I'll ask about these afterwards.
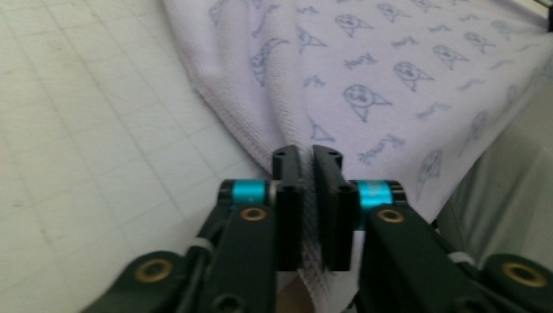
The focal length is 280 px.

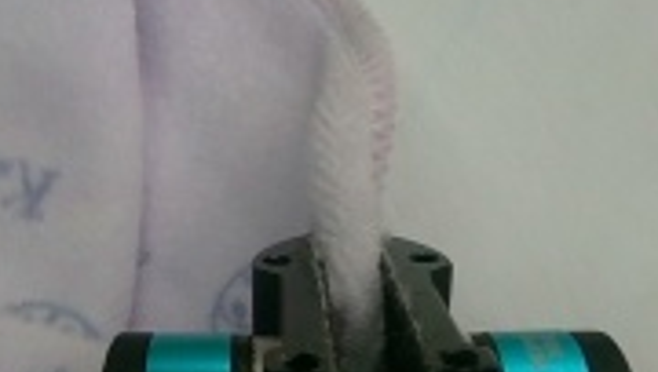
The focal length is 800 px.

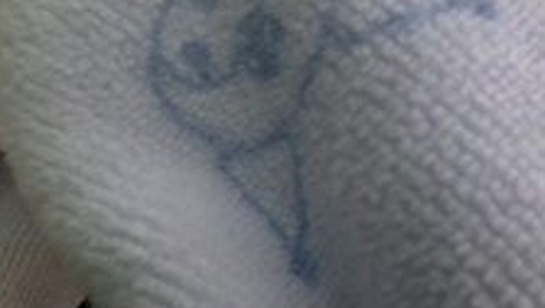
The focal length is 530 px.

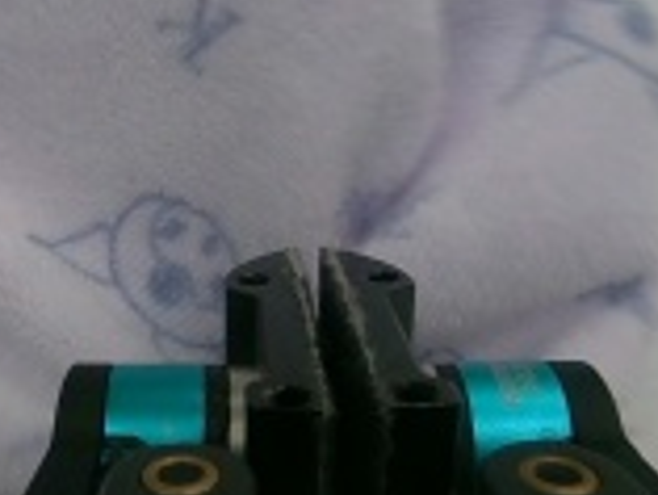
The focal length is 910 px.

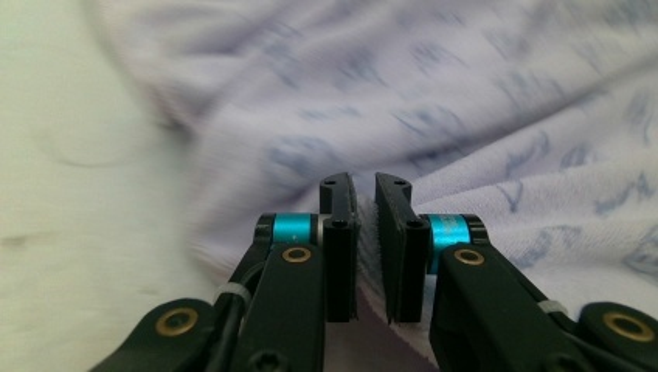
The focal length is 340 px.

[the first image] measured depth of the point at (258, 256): 56 millimetres
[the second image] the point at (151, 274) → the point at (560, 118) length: 87 millimetres
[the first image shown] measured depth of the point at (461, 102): 180 millimetres
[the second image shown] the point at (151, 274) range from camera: 116 millimetres
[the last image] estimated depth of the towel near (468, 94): 167 millimetres
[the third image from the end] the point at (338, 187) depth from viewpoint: 53 millimetres
